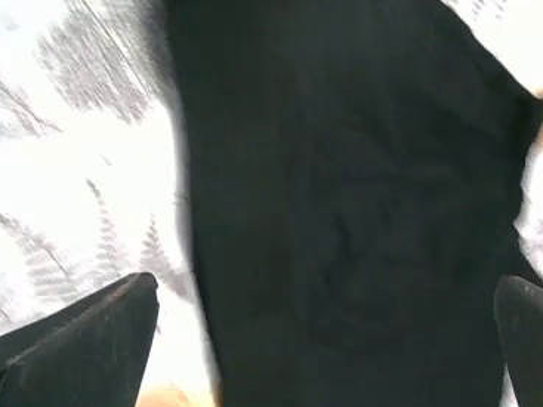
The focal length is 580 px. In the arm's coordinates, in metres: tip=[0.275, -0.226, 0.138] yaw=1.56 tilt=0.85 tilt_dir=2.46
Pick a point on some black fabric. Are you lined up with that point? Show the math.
Black fabric: at (360, 138)
Spot straight below the gripper: (162, 203)
Offset right in the image: about 0.093 m
Offset up in the image: about 0.023 m
Image right, in the arm's axes = (cos(yaw), sin(yaw)) = (cos(1.56), sin(1.56)) = (0.011, 1.000)
Image up, in the arm's axes = (-sin(yaw), cos(yaw)) = (-1.000, 0.011)
Move = offset right * image right + offset up * image up = 0.093 * (0.011, 1.000) + 0.023 * (-1.000, 0.011) = (-0.022, 0.093) m
New position = tip + move = (0.275, -0.226) + (-0.022, 0.093) = (0.253, -0.133) m
Length of the move = sqrt((-0.022)^2 + 0.093^2) = 0.096 m
Lined up (within 0.02 m)? 0.096 >= 0.02, so no
